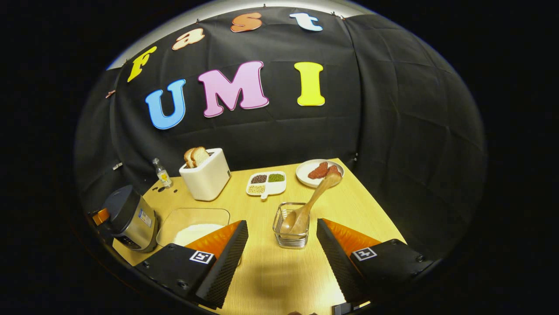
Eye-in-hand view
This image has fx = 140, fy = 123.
Find the real distance, not the image one, between the point at (350, 89) and the point at (299, 213). Roughly is fine. 861mm
At what distance from the camera does the point at (350, 89) appear? Roughly is fine. 694mm
distance the point at (282, 155) and the point at (332, 197)
Roughly is fine. 444mm
What distance is the point at (299, 213) from the camera at? Roughly is fine. 280mm
How far from the camera would you say the point at (332, 197) is? Roughly is fine. 435mm
Which has the lower depth value, the point at (282, 155) or the point at (184, 188)? the point at (184, 188)
